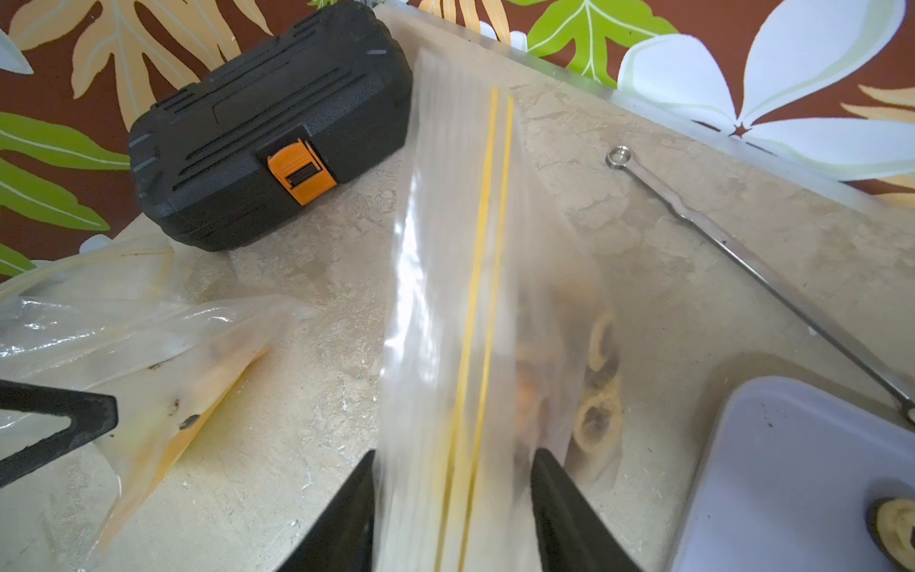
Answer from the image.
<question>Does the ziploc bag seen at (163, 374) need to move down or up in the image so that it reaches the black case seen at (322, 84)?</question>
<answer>up</answer>
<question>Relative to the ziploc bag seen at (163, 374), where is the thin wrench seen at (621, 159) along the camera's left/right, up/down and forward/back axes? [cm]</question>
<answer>right by 31.1 centimetres; up by 14.7 centimetres; forward by 8.2 centimetres</answer>
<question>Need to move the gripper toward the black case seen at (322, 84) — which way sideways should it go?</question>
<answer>left</answer>
